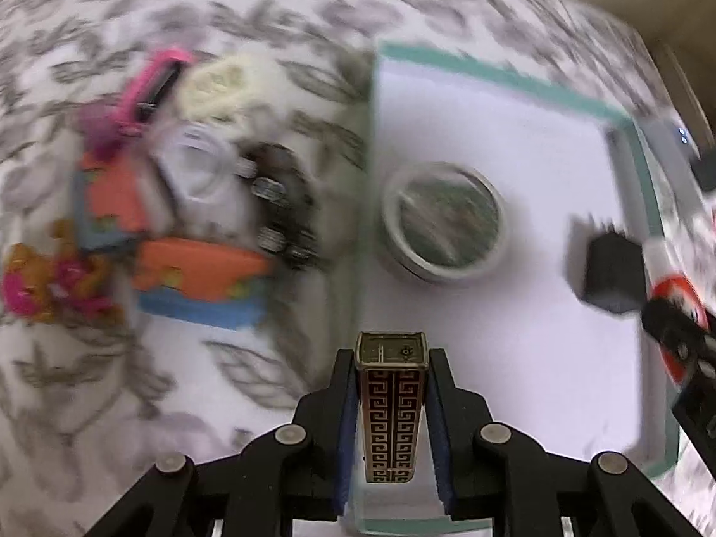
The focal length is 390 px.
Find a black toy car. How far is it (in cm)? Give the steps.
Position in the image: (280, 188)
Opposite edges: (261, 211), (313, 196)
Size in the image = sqrt((313 - 261)^2 + (211 - 196)^2) = 54 px
True size: about 2.7 cm
Distance from the camera = focal length * true size / size in the image = 390 * 2.7 / 54 = 19.5 cm
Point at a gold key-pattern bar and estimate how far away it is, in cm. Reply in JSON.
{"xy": [393, 362], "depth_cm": 11.0}
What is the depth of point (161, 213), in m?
0.201
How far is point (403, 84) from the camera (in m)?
0.262
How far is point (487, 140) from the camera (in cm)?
26.3
